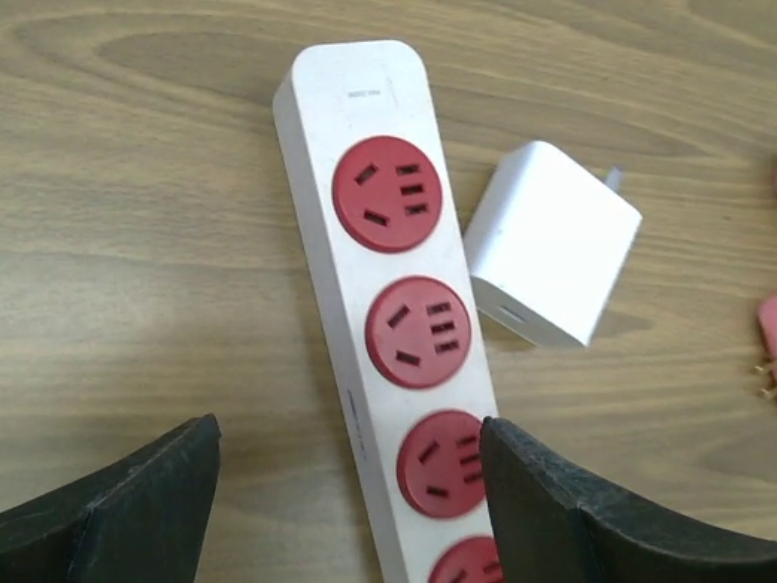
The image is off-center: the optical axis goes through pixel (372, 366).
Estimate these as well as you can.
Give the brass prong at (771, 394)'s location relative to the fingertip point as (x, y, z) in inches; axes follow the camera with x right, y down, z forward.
(7.8, -0.1, 5.1)
